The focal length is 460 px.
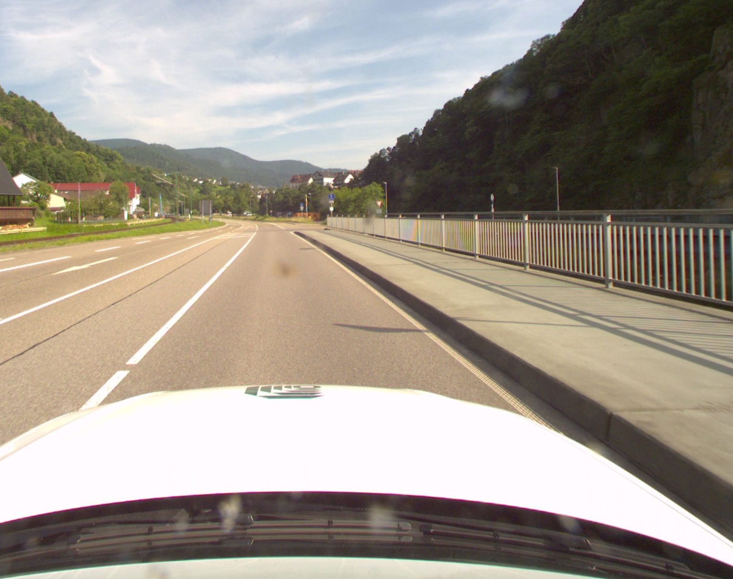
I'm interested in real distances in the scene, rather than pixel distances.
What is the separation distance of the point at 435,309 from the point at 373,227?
18289 mm

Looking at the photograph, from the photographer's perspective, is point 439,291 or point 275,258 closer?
point 439,291

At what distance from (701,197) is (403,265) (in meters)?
65.9

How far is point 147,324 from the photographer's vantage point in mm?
6103

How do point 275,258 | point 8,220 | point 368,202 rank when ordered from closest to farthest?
point 275,258 → point 8,220 → point 368,202

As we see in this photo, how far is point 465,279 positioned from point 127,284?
276 inches

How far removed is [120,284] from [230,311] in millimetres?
4103

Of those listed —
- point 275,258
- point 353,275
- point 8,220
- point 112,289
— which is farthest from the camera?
point 8,220

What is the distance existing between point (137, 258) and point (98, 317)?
398 inches

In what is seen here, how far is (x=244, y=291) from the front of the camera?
8.92 m

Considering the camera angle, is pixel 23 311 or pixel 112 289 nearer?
pixel 23 311

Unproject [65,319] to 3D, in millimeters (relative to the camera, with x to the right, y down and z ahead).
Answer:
(-4309, 487, 6152)

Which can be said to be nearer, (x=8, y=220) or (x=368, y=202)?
(x=8, y=220)

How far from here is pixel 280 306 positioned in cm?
752

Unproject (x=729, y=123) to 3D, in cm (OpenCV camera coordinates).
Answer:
(5013, -2366, 7371)

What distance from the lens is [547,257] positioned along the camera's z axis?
9843mm

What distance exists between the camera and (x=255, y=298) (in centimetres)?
822

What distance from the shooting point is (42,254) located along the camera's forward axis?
16.9 metres

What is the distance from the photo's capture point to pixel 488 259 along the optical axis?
1264 centimetres

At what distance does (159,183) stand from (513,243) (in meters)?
60.6

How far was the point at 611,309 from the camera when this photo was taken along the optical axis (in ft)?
21.5

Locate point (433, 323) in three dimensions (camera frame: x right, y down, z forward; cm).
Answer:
(81, 41, 657)

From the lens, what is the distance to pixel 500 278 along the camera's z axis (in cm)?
910
